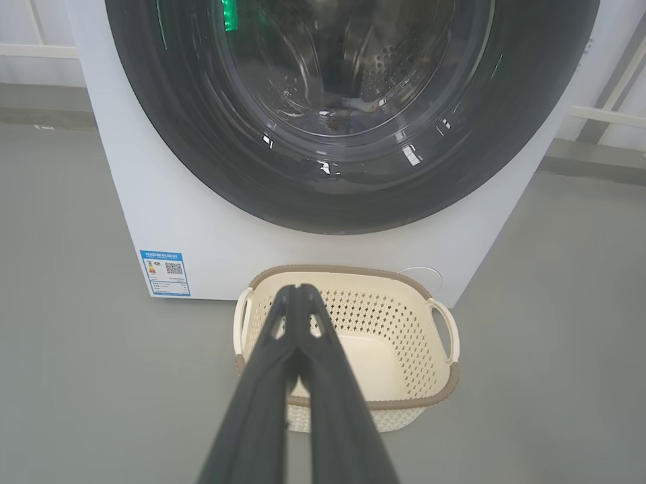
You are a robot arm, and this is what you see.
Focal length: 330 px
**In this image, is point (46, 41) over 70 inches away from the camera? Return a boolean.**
false

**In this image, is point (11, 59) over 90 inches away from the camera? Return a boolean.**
false

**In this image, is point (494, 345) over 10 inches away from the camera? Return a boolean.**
true

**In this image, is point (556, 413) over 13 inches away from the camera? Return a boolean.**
true

